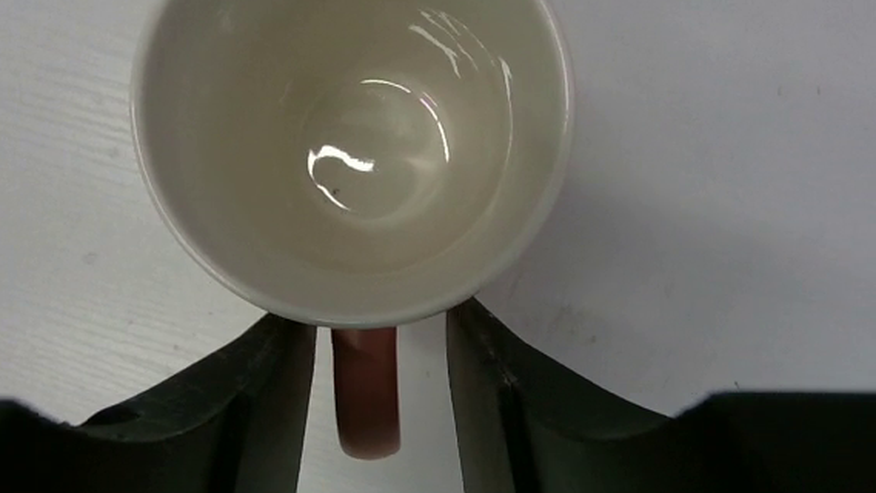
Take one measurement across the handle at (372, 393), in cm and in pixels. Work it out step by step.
Real size ~ 1.4 cm
Opposite edges: (337, 395), (398, 393)
Size in the image = sqrt((398 - 337)**2 + (395 - 393)**2) = 61 px
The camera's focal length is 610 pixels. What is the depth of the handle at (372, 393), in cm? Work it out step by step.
Depth = focal length * real size / size in the image = 610 * 1.4 / 61 = 14.0 cm
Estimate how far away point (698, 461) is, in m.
0.036
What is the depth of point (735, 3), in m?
0.211
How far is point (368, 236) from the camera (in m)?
0.158
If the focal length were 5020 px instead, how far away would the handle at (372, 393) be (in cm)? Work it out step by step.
Depth = focal length * real size / size in the image = 5020 * 1.4 / 61 = 115.2 cm
